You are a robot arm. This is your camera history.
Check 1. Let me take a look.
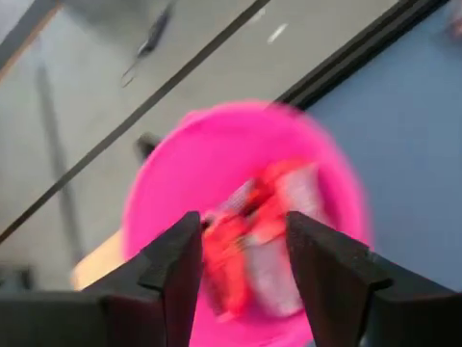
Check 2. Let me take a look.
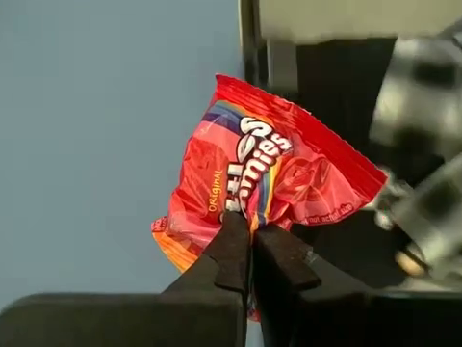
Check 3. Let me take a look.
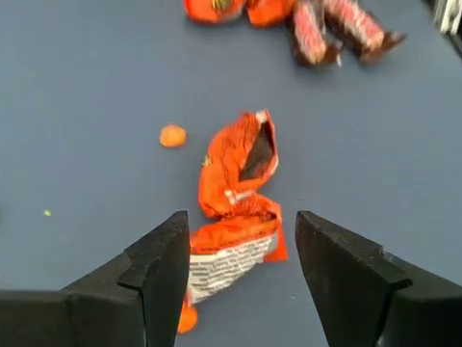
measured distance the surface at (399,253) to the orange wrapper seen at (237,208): 0.10 m
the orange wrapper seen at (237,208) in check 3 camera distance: 0.17 m
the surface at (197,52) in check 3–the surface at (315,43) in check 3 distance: 0.10 m
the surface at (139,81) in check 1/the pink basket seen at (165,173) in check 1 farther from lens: The surface at (139,81) in check 1
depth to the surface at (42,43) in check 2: 0.24 m
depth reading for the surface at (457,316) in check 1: 0.04 m
